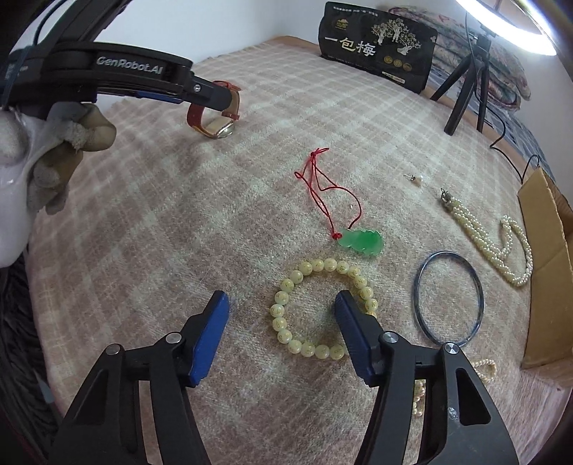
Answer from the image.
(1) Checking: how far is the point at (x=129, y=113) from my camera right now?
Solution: 243 mm
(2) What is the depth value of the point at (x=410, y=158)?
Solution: 179 mm
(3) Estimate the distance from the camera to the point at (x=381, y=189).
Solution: 157 mm
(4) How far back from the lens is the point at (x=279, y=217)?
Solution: 144 mm
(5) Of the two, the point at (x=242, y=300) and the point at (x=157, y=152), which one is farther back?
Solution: the point at (x=157, y=152)
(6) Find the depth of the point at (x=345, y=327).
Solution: 95 mm
